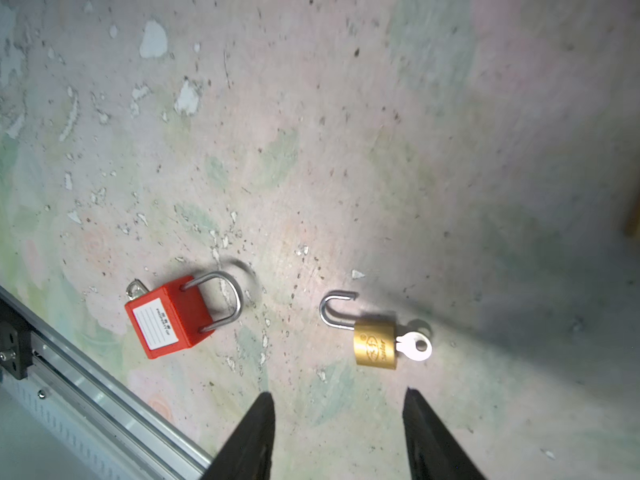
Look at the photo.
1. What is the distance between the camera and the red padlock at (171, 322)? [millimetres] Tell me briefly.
Relative to the camera, the red padlock at (171, 322) sits at a depth of 165 mm.
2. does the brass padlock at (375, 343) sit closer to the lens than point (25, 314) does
yes
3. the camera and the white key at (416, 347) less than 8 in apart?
yes
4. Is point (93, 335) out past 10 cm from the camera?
yes
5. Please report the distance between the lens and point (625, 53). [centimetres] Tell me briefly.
Point (625, 53) has a depth from the camera of 8.3 cm.
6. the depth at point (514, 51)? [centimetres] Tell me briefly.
Along the camera's viewing axis, point (514, 51) is 9.4 cm out.
